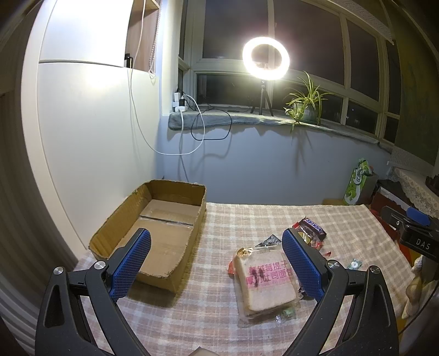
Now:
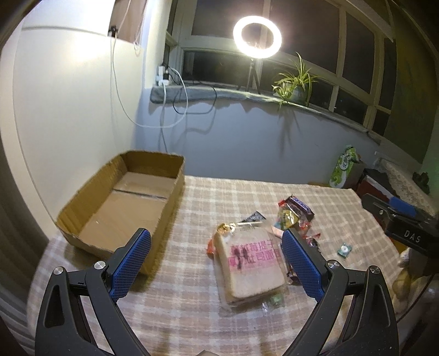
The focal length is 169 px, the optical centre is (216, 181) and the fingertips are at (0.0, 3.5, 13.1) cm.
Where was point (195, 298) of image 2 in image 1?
[217, 312]
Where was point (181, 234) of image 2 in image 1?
[204, 256]
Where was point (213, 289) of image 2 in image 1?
[233, 304]
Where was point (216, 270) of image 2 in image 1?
[236, 288]
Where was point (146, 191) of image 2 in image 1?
[171, 217]
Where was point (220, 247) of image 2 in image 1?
[240, 268]
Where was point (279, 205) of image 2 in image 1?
[293, 228]
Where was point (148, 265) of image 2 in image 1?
[175, 284]
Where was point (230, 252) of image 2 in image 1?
[248, 272]
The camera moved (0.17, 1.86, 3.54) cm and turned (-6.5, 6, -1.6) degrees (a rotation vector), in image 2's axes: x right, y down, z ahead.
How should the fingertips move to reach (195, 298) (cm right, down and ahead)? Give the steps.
Same point in image 1: (217, 312)
Lens distortion: too large to triangulate
Depth by eye: about 18.1 cm
Right of the camera: about -2.7 cm
Down from the camera: about 15.3 cm
Offset = (right, down, depth) - fingertips = (-2.7, 15.3, 18.1) - (0.0, 3.5, 13.1) = (-2.7, 11.8, 5.0) cm
Would the fingertips close on that exact spot? no
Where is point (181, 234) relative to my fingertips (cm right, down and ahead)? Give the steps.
Same point in image 1: (204, 256)
Lens distortion: small
Without the rotation = (204, 256) rotated by (6.5, -6, 1.6) degrees = (185, 234)
Disparity in x = 185 - 181 = 4 px, too small to triangulate
Depth by eye: about 27.4 cm
Right of the camera: about -6.0 cm
Down from the camera: about 8.9 cm
Offset = (right, down, depth) - fingertips = (-6.0, 8.9, 27.4) - (0.0, 3.5, 13.1) = (-6.0, 5.4, 14.3) cm
Would the fingertips close on that exact spot? no
